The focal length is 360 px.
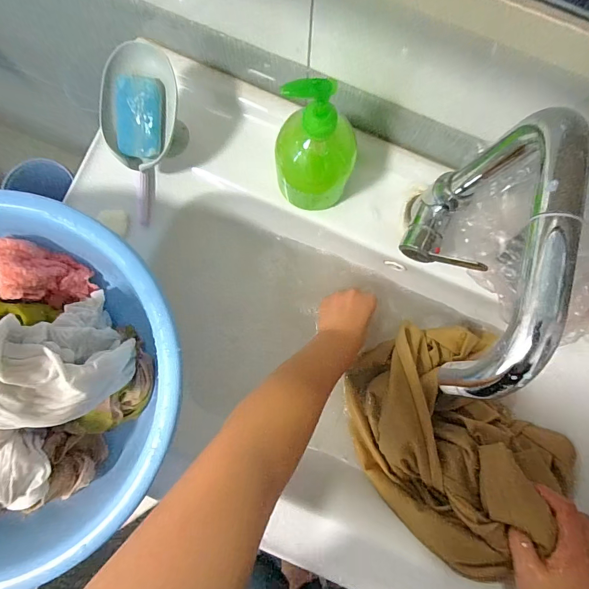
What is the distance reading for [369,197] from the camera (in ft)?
1.382

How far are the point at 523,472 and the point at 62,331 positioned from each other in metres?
0.491

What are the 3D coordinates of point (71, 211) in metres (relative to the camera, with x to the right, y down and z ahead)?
(-0.206, -0.077, 0.328)

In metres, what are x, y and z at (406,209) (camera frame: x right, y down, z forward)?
(0.133, -0.100, 0.421)

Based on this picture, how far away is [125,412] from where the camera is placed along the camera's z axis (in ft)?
1.257

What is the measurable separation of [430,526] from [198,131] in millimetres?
537

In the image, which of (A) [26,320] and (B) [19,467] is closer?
(B) [19,467]

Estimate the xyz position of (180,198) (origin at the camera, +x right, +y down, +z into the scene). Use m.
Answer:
(-0.142, -0.120, 0.442)

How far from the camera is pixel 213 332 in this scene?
0.477m

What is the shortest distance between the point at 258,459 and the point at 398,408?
0.237 meters

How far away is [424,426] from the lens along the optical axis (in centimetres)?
42.0

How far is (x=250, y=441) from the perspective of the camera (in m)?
0.256

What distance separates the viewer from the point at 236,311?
485 millimetres

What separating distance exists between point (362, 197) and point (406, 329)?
18.1 cm

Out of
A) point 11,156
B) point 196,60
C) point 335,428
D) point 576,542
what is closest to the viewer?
point 576,542

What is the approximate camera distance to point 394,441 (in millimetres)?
425

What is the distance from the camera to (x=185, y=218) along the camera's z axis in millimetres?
450

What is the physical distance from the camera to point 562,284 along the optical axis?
17.8 centimetres

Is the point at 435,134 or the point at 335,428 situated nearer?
the point at 435,134

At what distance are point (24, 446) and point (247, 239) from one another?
0.318m

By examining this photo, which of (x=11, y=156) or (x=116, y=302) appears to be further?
(x=11, y=156)

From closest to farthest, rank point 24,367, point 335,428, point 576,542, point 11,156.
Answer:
point 24,367, point 576,542, point 335,428, point 11,156

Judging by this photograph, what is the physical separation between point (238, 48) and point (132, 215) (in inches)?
8.46
